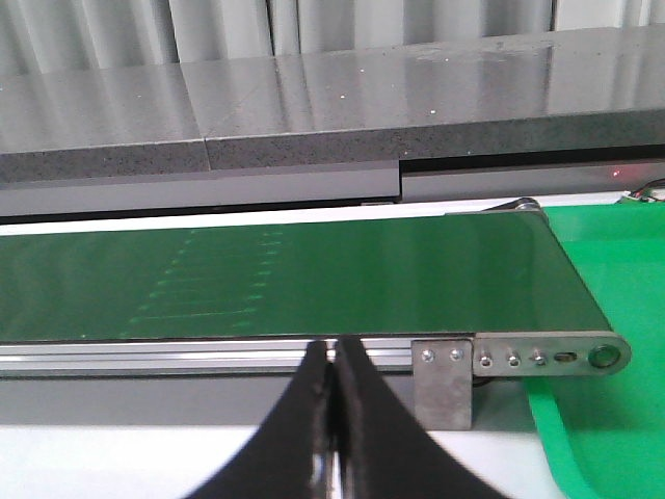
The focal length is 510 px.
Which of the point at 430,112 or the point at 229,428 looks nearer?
the point at 229,428

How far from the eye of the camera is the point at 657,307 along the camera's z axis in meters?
0.398

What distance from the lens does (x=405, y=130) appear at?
56.0cm

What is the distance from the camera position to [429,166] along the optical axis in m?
0.612

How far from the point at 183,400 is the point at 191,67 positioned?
0.858m

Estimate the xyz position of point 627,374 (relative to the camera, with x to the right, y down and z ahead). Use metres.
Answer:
(0.196, 0.090, 0.340)

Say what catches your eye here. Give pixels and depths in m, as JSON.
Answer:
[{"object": "end bracket", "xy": [444, 383], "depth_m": 0.301}, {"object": "green tray", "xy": [603, 436], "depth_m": 0.300}]

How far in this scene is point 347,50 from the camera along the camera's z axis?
1.090m

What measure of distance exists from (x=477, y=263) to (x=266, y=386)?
0.172 m

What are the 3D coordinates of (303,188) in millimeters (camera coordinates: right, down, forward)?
(-30, -59, 616)

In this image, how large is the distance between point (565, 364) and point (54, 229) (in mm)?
593

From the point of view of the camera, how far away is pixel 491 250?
0.365 metres

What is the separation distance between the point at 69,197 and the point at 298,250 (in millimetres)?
399

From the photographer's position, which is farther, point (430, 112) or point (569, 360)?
point (430, 112)

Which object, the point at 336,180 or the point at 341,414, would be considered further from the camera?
the point at 336,180

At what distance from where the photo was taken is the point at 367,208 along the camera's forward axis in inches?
24.04

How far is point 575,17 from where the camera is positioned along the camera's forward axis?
1066 millimetres

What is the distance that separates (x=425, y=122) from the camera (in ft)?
1.850
